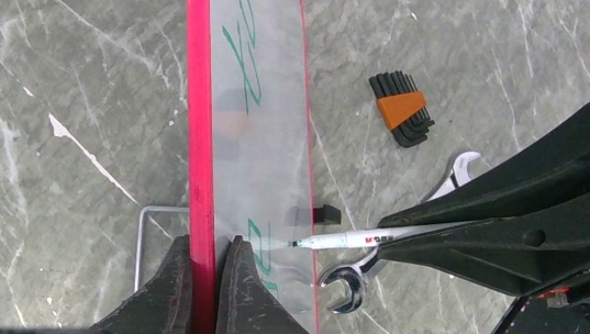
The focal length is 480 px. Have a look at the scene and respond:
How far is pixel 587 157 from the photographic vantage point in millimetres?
215

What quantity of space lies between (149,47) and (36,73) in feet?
0.314

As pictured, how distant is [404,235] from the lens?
0.872 feet

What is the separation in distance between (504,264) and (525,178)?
48 millimetres

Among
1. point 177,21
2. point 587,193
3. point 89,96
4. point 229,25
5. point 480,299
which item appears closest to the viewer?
point 229,25

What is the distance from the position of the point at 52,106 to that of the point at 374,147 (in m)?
0.293

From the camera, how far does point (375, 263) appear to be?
1.481 feet

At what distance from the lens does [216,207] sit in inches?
5.07

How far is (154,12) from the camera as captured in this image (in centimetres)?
41.2

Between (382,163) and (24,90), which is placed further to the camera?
(382,163)

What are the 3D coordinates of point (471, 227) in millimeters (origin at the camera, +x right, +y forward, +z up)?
(86, 242, -30)

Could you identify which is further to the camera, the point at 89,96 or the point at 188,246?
the point at 89,96

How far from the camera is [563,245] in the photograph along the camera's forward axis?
212 mm

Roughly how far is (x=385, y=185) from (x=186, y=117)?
0.200 m

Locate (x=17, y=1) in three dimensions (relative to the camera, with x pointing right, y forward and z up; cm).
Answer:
(-22.7, 36.9, 13.6)

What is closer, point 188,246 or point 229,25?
point 188,246

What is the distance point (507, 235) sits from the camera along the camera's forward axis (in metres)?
0.230

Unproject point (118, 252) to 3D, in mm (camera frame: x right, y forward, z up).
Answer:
(-143, 366, -69)

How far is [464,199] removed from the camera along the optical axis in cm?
25.1

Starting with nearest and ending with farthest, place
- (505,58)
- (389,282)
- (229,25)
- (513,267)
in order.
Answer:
(229,25) → (513,267) → (389,282) → (505,58)

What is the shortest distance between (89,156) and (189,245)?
0.284m

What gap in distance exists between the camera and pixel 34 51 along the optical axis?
14.48 inches

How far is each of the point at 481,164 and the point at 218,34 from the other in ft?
1.416
